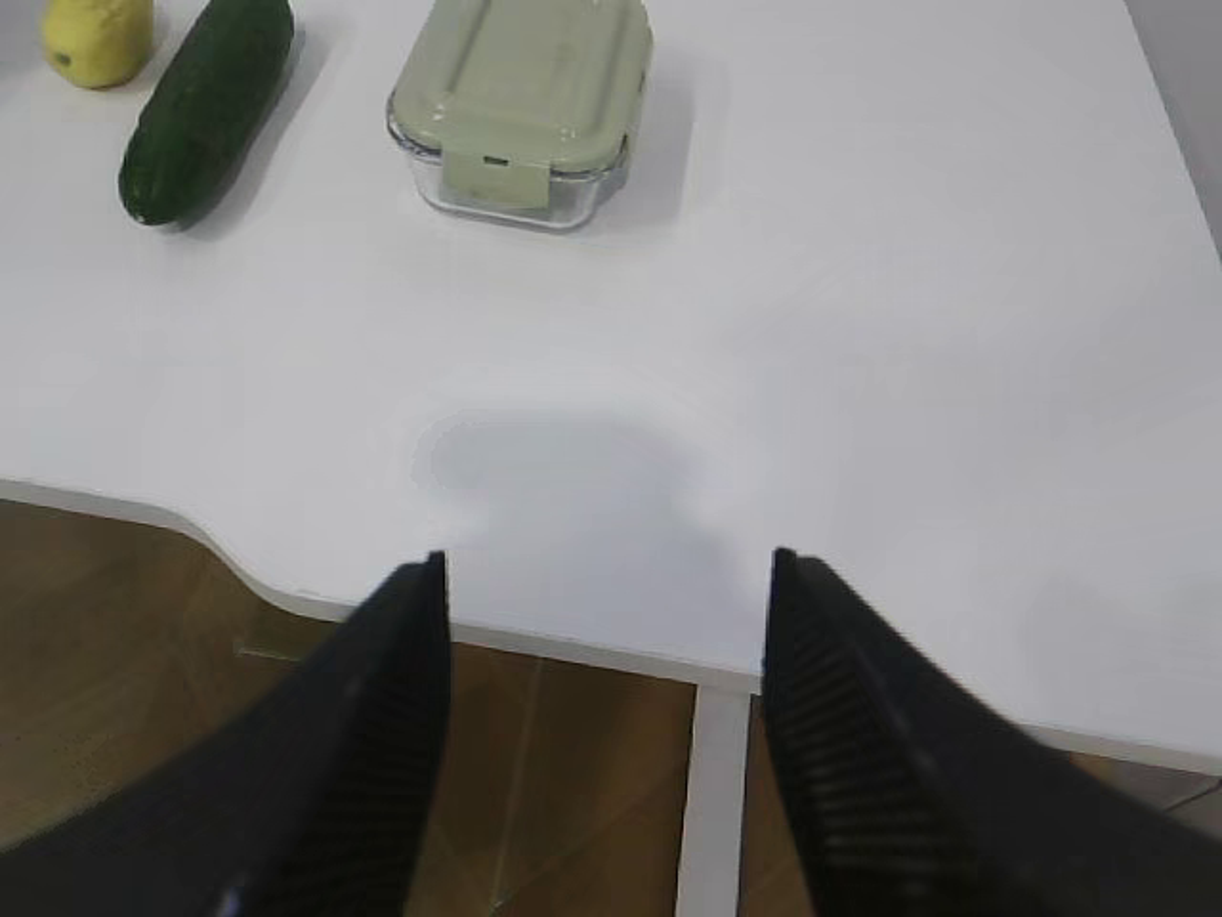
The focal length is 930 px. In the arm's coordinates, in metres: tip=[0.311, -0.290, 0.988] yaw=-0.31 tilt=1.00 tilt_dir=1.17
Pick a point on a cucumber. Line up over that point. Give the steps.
Cucumber: at (201, 115)
Going straight down, the gripper lands at: (511, 857)
Offset right in the image ≈ -0.148 m
Offset up in the image ≈ 0.298 m
Image right, in the arm's axes = (cos(yaw), sin(yaw)) = (cos(-0.31), sin(-0.31)) = (0.952, -0.305)
Image up, in the arm's axes = (-sin(yaw), cos(yaw)) = (0.305, 0.952)
Move = offset right · image right + offset up · image up = -0.148 · (0.952, -0.305) + 0.298 · (0.305, 0.952) = (-0.050, 0.329) m
New position = tip + move = (0.311, -0.290) + (-0.050, 0.329) = (0.261, 0.039) m
Distance to move = √((-0.050)² + 0.329²) = 0.333 m
Lined up before the move (within 0.02 m)? 0.333 ≥ 0.02, so no
